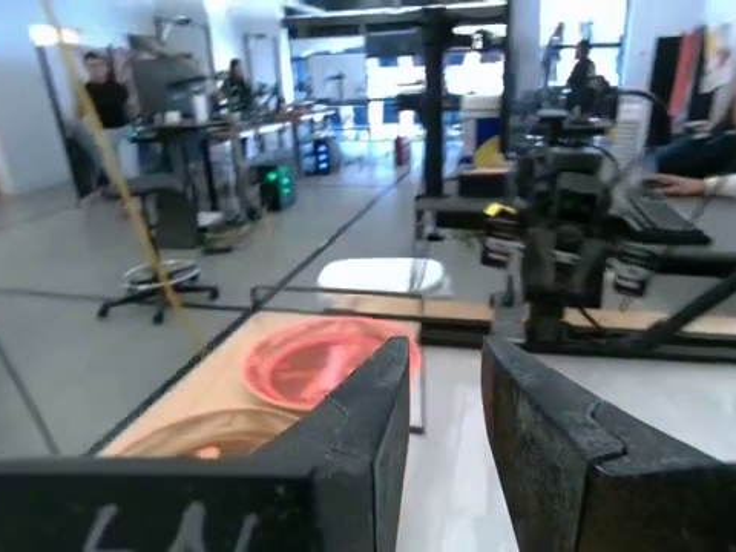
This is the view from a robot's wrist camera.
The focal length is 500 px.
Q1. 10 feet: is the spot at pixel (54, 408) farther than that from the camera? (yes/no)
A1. No.

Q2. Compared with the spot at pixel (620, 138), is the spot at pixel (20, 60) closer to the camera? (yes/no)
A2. No.

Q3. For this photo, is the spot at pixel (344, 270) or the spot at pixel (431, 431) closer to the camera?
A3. spot at pixel (431, 431)

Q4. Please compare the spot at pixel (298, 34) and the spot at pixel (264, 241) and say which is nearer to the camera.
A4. spot at pixel (264, 241)

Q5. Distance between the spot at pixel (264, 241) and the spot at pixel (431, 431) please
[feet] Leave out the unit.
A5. 11.9

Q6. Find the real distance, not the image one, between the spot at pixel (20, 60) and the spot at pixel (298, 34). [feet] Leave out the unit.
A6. 9.2

